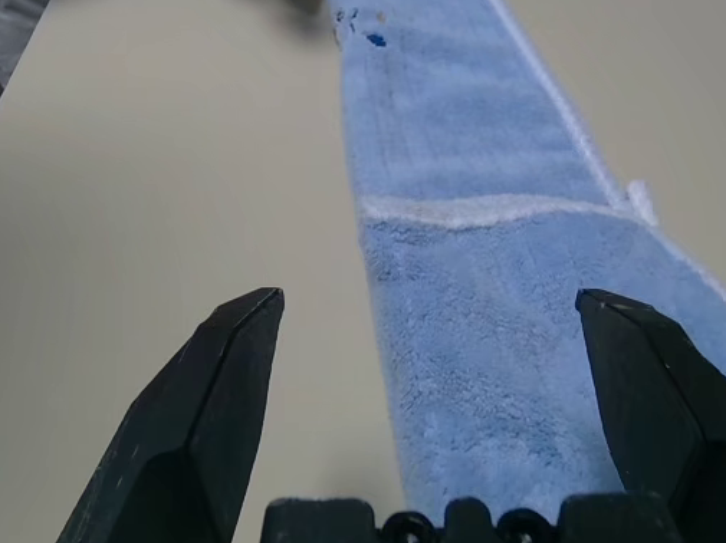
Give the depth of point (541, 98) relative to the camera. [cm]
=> 28.5 cm
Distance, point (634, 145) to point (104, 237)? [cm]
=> 24.4 cm
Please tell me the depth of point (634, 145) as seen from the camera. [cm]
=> 27.1 cm
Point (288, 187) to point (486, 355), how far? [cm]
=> 11.7 cm
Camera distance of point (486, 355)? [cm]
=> 18.6 cm
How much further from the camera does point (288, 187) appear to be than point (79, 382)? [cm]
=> 6.2 cm
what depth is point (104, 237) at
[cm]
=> 22.8 cm
